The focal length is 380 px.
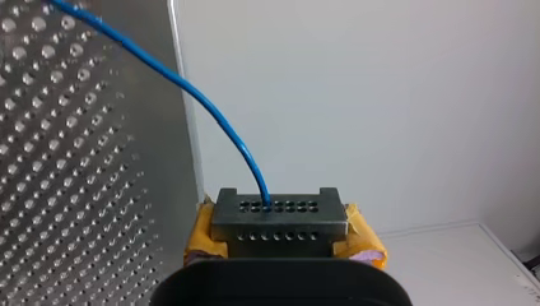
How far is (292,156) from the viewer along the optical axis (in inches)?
46.24

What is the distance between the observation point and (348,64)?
3.368 ft

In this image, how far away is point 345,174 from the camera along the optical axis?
1252 millimetres

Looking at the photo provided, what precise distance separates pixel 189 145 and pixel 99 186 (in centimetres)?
9.3

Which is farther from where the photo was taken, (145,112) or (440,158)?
(440,158)

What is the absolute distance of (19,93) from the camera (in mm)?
299

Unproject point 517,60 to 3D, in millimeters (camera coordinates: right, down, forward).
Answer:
(714, -299, 1116)

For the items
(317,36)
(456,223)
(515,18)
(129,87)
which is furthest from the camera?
(456,223)

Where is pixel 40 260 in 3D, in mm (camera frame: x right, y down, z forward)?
(-237, 99, 395)

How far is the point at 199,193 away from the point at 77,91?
0.142 metres

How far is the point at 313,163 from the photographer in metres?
1.206

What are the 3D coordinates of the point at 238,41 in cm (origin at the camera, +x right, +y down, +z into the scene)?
(-8.0, -29.9, 93.9)

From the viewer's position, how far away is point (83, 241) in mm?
390

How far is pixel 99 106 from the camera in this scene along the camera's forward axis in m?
0.316

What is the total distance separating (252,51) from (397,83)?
0.430 meters

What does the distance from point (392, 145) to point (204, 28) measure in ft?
2.233

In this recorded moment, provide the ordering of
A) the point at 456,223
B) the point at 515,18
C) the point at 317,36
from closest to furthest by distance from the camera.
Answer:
1. the point at 317,36
2. the point at 515,18
3. the point at 456,223

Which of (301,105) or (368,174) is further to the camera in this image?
(368,174)

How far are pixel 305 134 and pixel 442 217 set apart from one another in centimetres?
69.9

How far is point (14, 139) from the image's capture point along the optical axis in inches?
12.56

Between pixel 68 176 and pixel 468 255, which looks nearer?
pixel 68 176

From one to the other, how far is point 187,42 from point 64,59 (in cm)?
66.5

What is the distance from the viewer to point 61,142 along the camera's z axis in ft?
1.074
